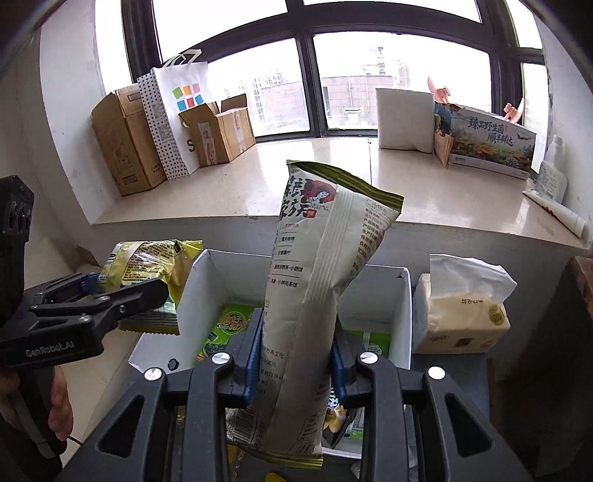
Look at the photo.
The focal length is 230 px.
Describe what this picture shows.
A gripper holds a tall snack packet above an open white box of other packets, with a tissue pack beside it and boxes and a bag on a windowsill behind, while another gripper at the left holds a yellow packet.
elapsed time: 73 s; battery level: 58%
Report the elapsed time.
The elapsed time is 73 seconds.
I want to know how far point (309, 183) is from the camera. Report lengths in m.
0.114 meters
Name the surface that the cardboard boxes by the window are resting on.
The windowsill
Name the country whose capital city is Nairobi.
Kenya
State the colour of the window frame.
Black
